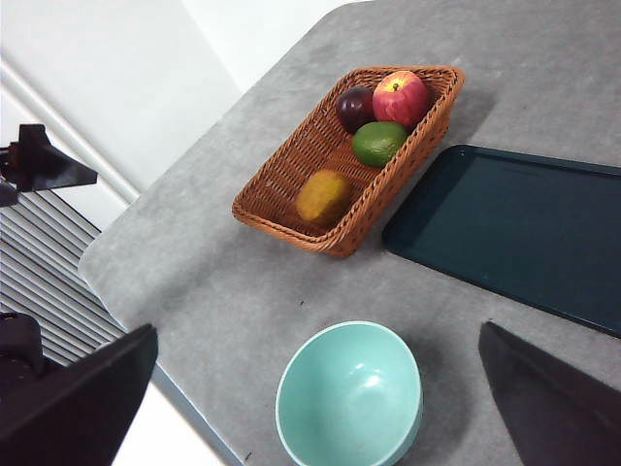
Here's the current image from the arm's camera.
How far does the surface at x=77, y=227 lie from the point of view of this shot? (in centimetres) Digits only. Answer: 137.6
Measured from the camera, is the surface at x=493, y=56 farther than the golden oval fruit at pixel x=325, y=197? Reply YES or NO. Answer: YES
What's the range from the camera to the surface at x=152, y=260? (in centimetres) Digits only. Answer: 66.9
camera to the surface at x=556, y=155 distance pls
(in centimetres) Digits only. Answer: 45.6
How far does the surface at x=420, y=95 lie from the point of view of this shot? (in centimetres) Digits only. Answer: 52.0
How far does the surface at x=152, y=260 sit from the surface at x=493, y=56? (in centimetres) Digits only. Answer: 57.5
